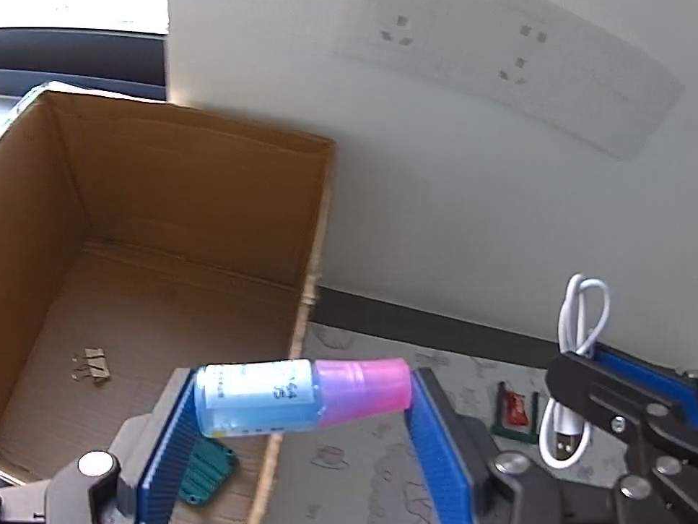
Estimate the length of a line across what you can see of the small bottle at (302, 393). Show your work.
Actual span ≈ 1.9 cm
Edge pixels: (301, 359), (305, 430)
Apparent span = √((305 − 301)² + (430 − 359)²) = 71 px
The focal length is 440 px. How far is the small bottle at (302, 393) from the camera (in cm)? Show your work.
Depth = focal length × actual span / apparent span = 440 × 1.9 / 71 = 11.8 cm
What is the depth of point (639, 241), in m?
0.342
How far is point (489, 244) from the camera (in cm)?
39.5
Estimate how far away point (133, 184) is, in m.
0.402
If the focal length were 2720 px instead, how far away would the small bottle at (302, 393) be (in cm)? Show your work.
Depth = focal length × actual span / apparent span = 2720 × 1.9 / 71 = 72.8 cm
